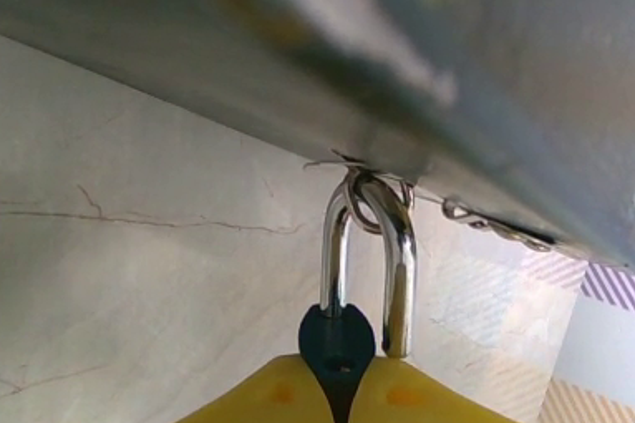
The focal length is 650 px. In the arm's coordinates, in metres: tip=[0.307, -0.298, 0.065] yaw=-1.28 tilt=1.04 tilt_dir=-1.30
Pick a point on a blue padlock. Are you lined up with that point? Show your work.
Blue padlock: at (337, 339)
Where the gripper would land if it went straight down: (119, 299)
Gap right in the picture ≈ 0.004 m
Gap up in the picture ≈ 0.007 m, ignoring height (the point only appears below the landing spot because of the viewpoint)
Picture right, in the arm's axes = (cos(yaw), sin(yaw)) = (cos(-1.28), sin(-1.28)) = (0.287, -0.958)
Picture up, in the arm's axes = (-sin(yaw), cos(yaw)) = (0.958, 0.287)
Move = gap right × picture right + gap up × picture up = 0.004 × (0.287, -0.958) + 0.007 × (0.958, 0.287) = (0.008, -0.002) m
Goal = tip + move = (0.307, -0.298) + (0.008, -0.002) = (0.315, -0.300) m
Distance to move = √(0.008² + (-0.002)²) = 0.008 m
Lined up (within 0.02 m)? 0.008 < 0.02, so yes
